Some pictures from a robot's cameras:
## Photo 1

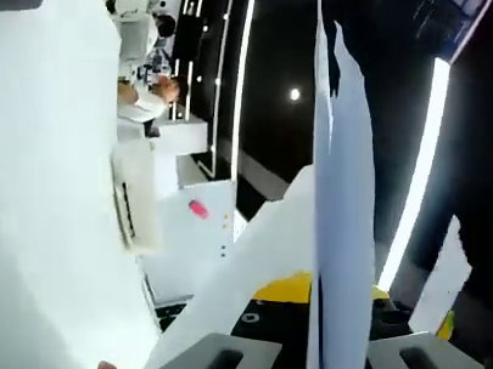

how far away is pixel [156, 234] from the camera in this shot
That's 0.94 meters.
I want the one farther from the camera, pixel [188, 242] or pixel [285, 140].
The farther one is pixel [285, 140].
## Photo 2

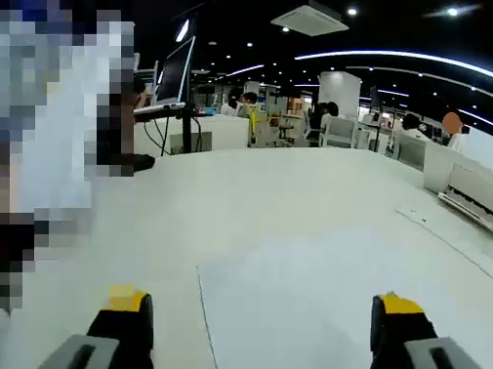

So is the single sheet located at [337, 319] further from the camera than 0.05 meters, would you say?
Yes.
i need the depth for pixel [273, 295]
About 0.15 meters.
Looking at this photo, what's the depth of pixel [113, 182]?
That's 0.36 meters.
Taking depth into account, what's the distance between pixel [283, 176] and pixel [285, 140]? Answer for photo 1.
I get 0.54 meters.
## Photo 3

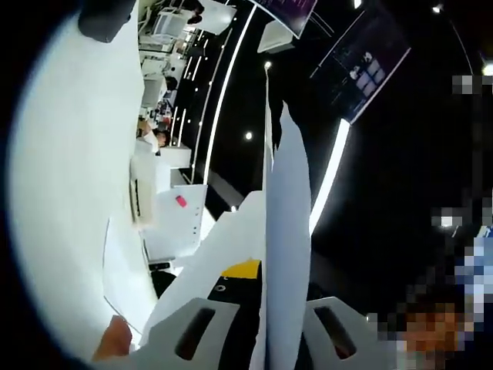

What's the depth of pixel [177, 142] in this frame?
It's 6.28 meters away.
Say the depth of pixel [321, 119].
Its depth is about 2.17 meters.
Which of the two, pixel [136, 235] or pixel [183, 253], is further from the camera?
Probably pixel [183, 253].
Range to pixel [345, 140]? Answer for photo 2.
Approximately 2.83 meters.
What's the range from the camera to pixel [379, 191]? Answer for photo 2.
0.38 meters.
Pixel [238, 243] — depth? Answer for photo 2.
0.21 meters or so.
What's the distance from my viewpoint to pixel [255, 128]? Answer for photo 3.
It's roughly 3.14 meters from the lens.
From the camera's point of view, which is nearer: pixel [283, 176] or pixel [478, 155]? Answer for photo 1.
That's pixel [478, 155].
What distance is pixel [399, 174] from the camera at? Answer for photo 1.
About 2.10 meters.
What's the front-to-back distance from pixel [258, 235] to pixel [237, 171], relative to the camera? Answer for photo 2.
0.21 meters more distance.
